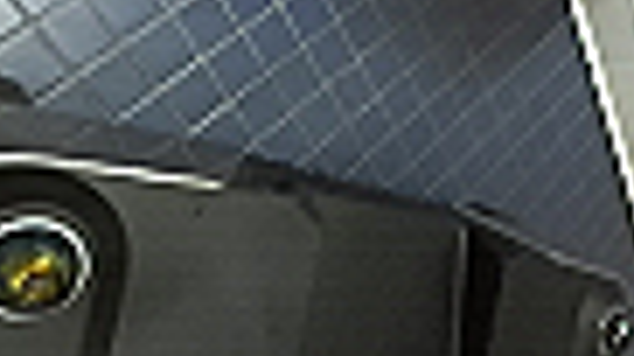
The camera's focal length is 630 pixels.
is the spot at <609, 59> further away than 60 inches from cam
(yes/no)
no
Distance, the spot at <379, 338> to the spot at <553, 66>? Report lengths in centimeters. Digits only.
58
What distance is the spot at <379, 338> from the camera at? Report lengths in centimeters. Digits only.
51
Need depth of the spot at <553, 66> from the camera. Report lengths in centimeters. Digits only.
91
